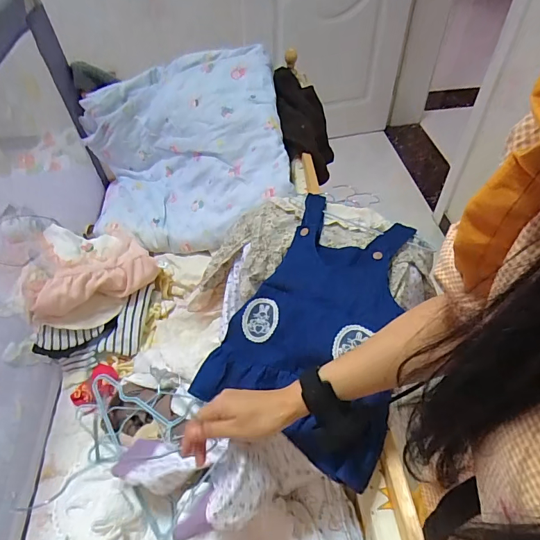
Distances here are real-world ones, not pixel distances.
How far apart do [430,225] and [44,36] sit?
1514 millimetres

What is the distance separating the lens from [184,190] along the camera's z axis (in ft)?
3.30

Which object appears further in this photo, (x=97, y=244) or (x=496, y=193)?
(x=97, y=244)

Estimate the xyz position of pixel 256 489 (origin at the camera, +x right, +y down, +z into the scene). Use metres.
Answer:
(-0.016, 0.252, 0.467)

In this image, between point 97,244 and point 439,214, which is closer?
point 97,244

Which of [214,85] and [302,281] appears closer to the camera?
[302,281]

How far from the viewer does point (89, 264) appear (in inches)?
32.91

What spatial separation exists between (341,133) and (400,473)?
6.464 feet

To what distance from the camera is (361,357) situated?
1.421 ft

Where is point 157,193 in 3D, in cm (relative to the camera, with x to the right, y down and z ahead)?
(-29.9, -20.3, 108.5)

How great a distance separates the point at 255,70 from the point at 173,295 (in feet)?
1.87

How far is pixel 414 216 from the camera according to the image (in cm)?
177.4

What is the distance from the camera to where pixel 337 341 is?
0.57 meters

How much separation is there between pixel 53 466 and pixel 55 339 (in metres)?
0.23

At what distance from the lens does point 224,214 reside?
93.5 cm

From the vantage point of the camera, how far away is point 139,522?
25.55 inches

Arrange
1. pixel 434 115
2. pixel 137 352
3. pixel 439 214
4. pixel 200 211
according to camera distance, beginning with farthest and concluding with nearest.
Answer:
pixel 434 115 → pixel 439 214 → pixel 200 211 → pixel 137 352

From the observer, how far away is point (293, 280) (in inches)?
26.21

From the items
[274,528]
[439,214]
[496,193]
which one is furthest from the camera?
[439,214]

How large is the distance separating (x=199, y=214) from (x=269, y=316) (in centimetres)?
40.6

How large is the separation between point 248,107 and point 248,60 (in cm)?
13.3

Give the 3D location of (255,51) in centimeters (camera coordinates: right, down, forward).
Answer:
(-3.4, -53.1, 98.6)

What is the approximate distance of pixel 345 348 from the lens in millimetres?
568
